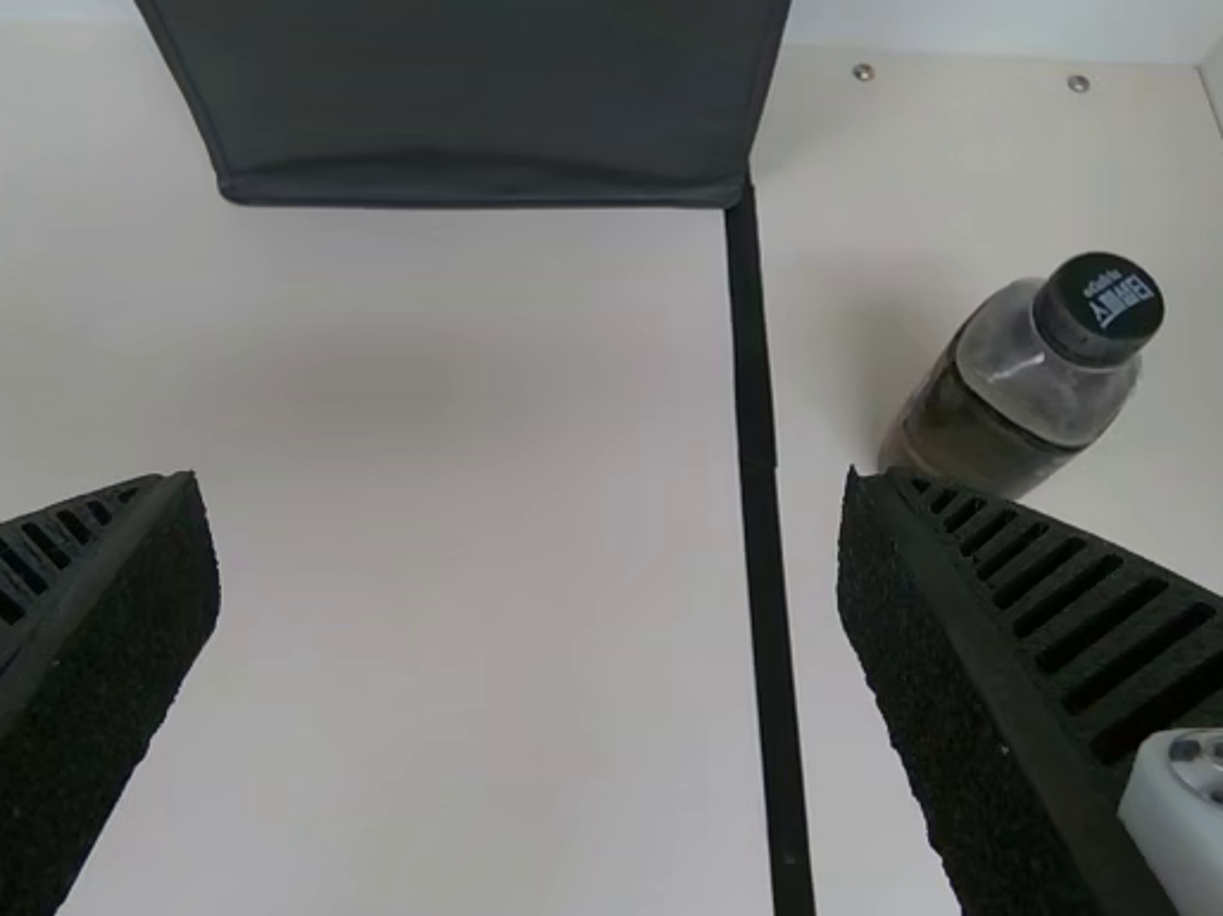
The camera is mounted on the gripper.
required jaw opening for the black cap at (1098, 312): 4.1 cm.
